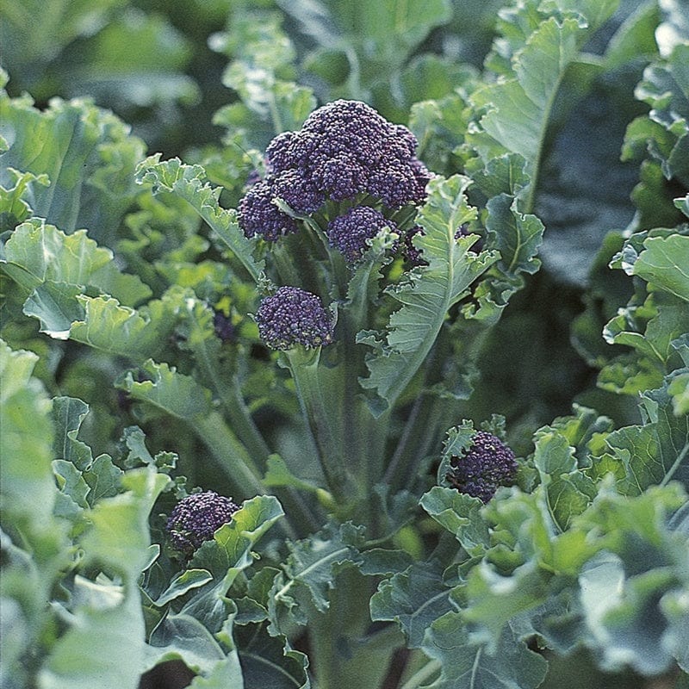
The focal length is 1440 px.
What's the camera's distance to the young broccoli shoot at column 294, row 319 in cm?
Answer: The depth of the young broccoli shoot at column 294, row 319 is 71.3cm.
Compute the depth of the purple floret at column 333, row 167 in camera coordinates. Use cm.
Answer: The z-distance from the camera to the purple floret at column 333, row 167 is 72.6cm.
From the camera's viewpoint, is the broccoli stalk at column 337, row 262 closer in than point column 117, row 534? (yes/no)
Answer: No
